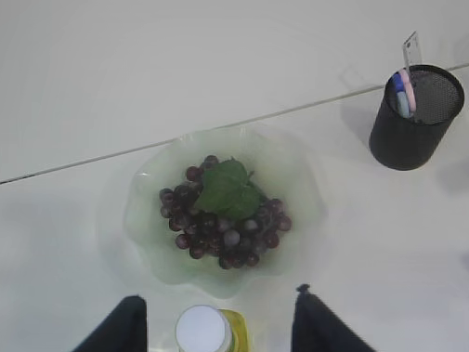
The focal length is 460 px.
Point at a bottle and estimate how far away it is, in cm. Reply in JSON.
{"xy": [213, 339], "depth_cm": 33.2}
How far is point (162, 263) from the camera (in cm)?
54.3
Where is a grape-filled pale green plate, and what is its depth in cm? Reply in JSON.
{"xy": [275, 155], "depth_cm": 57.6}
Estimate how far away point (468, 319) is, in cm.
50.4
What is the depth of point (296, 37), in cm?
70.7
